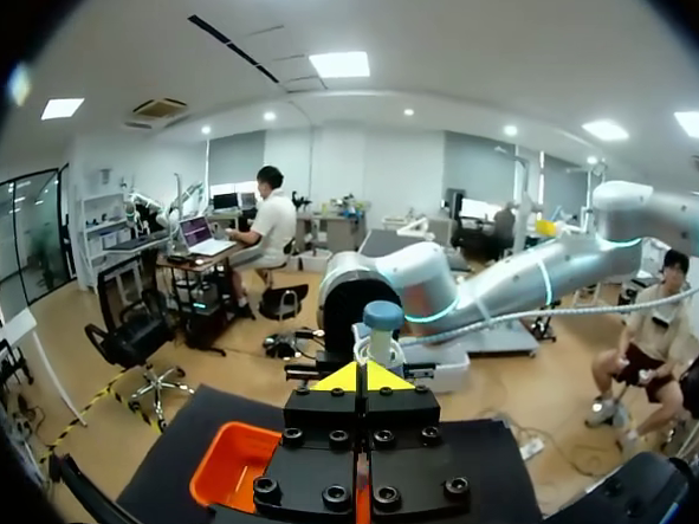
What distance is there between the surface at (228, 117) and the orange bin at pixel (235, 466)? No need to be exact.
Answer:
15 feet
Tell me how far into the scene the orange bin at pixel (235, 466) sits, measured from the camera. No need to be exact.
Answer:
1 foot
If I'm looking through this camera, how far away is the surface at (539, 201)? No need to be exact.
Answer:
14 feet
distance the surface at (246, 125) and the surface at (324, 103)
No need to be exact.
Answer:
6 feet
